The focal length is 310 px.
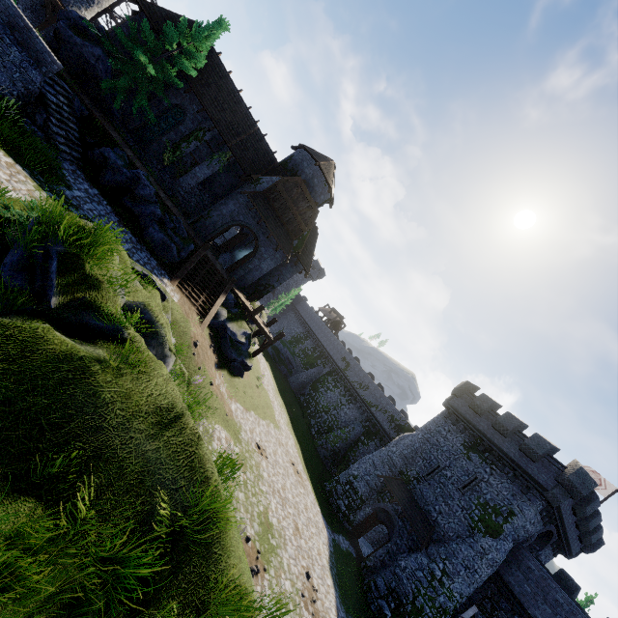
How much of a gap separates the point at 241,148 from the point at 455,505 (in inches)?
1271

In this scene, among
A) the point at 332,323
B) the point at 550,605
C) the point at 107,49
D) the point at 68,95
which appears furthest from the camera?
the point at 332,323

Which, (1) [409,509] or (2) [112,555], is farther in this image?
(1) [409,509]

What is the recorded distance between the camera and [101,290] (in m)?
6.60

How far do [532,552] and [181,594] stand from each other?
3134 centimetres

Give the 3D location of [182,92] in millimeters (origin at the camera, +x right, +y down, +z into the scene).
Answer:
(-9098, -15533, 22141)

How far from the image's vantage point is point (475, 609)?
67.5ft

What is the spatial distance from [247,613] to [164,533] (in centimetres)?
165

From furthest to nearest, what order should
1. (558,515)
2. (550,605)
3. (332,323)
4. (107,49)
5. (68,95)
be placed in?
(332,323), (558,515), (550,605), (107,49), (68,95)

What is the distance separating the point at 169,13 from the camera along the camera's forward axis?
20766 millimetres

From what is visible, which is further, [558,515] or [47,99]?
[558,515]

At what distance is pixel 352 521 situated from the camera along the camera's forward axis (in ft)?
86.0

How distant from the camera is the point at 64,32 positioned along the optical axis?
16.5 metres

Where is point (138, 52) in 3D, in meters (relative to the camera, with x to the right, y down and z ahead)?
(-9.41, -14.16, 17.06)

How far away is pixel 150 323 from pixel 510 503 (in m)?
26.6

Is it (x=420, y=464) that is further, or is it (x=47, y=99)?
(x=420, y=464)

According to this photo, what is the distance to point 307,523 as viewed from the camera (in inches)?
744

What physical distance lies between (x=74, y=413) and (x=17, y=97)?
16311 mm

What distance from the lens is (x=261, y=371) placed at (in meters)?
34.2

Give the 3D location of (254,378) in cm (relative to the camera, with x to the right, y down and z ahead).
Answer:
(-519, 657, 2942)

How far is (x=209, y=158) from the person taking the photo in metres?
24.0

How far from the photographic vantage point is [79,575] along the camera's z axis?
365 centimetres

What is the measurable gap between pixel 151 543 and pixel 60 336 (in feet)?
10.9
